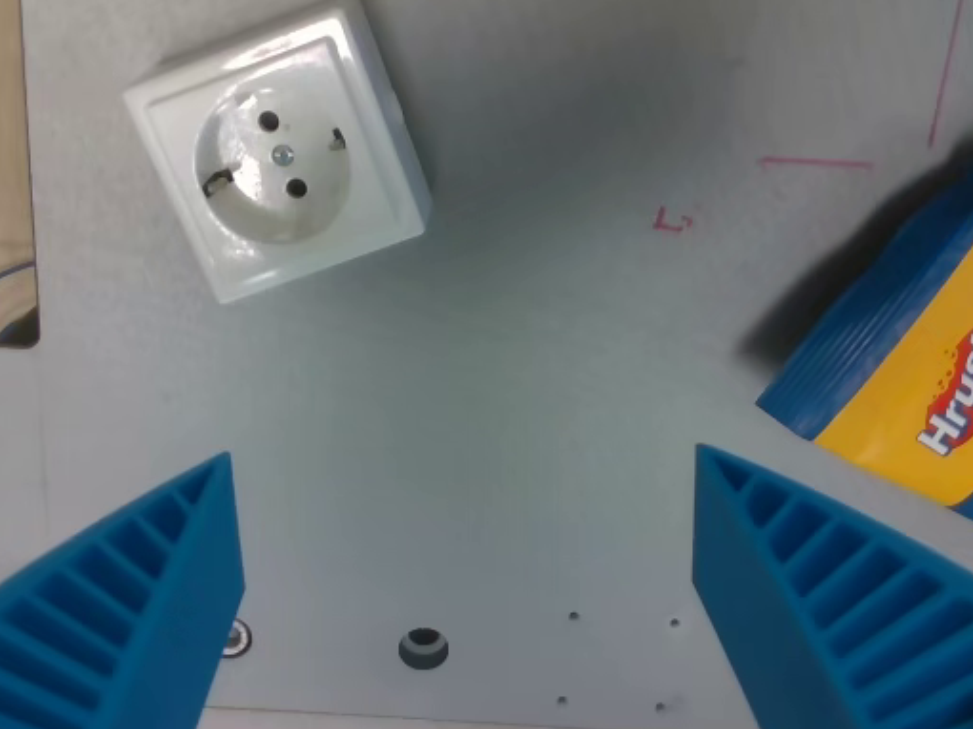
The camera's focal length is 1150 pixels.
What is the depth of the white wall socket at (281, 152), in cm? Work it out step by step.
Actual size ≈ 6.1 cm
Opposite edges: (238, 38), (324, 267)
Apparent size = √((324 − 238)² + (267 − 38)²) = 245 px
Depth = focal length × actual size ÷ apparent size = 1150 × 6.1 ÷ 245 = 28.6 cm
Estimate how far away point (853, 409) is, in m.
0.34
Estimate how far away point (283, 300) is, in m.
0.36
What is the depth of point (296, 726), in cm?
42.7
